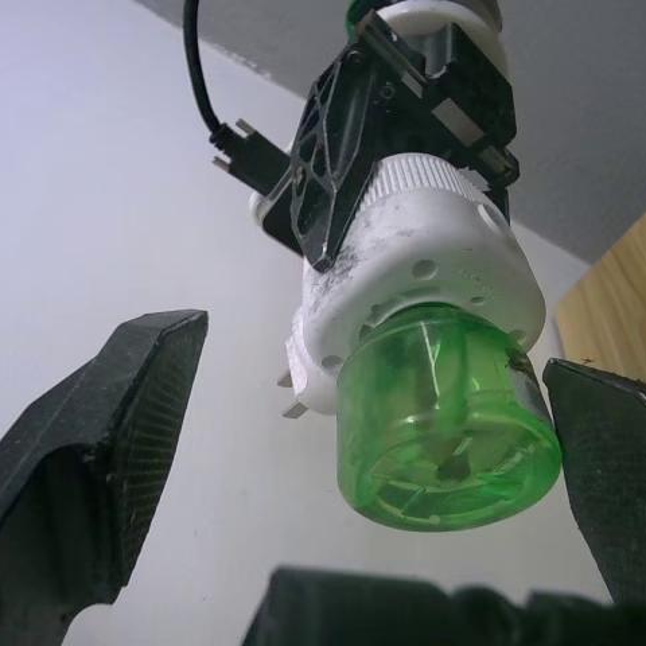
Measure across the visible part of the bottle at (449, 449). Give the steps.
Real size ≈ 4.7 cm
Endpoints: (449, 304), (449, 530)
Apparent size = 530 − 304 = 226 px
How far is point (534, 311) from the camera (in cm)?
11.8
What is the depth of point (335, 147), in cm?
13.3
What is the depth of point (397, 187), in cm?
11.7
